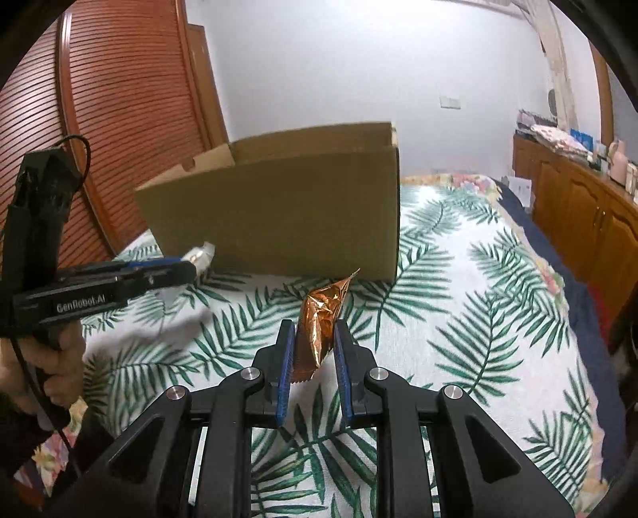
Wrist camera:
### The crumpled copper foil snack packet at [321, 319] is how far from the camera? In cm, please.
About 11.2 cm from the camera.

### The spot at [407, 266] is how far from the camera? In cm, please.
About 23.5 cm from the camera.

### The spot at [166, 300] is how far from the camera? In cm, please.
About 25.3 cm from the camera.

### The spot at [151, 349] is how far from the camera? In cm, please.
About 19.3 cm from the camera.

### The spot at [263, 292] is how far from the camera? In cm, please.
About 23.9 cm from the camera.

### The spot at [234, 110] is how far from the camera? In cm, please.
About 187.0 cm from the camera.

